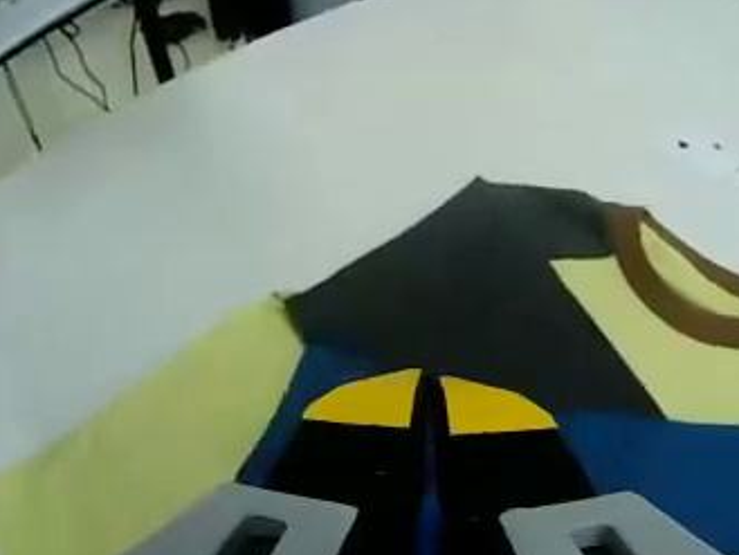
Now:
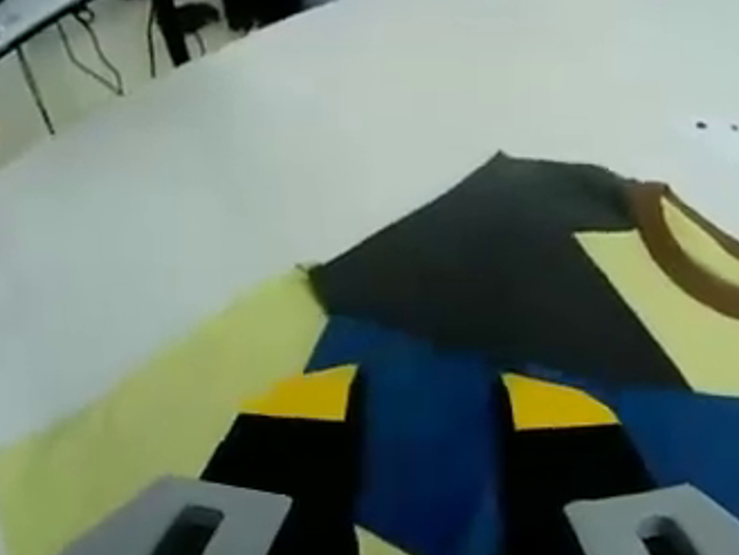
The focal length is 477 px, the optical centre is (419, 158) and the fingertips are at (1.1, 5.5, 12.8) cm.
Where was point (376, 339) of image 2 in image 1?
[354, 369]
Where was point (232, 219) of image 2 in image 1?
[213, 243]
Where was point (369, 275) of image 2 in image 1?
[355, 295]
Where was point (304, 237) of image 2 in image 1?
[285, 261]
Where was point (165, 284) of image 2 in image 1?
[149, 307]
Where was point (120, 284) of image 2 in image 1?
[105, 306]
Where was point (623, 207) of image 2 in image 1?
[601, 232]
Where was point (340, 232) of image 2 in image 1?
[320, 259]
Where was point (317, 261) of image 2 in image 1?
[294, 290]
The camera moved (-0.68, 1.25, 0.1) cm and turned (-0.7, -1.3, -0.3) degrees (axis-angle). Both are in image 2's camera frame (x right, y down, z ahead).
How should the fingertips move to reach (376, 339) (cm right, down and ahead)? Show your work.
In image 1: (354, 369)
Lens distortion: too large to triangulate
Estimated depth ≈ 21.4 cm
Right of the camera ≈ -2.0 cm
Down from the camera ≈ 8.6 cm
From the fingertips = (right, down, depth) - fingertips = (-2.0, 8.6, 21.4) - (1.1, 5.5, 12.8) = (-3.1, 3.1, 8.6) cm
Is that point where the fingertips would close? no
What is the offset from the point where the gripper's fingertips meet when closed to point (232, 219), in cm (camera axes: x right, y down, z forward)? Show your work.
In image 1: (213, 243)
Lens distortion: too large to triangulate
Estimated depth ≈ 29.4 cm
Right of the camera ≈ -12.3 cm
Down from the camera ≈ 3.9 cm
From the fingertips = (right, down, depth) - fingertips = (-12.3, 3.9, 29.4) - (1.1, 5.5, 12.8) = (-13.4, -1.6, 16.6) cm
Is that point where the fingertips would close? no
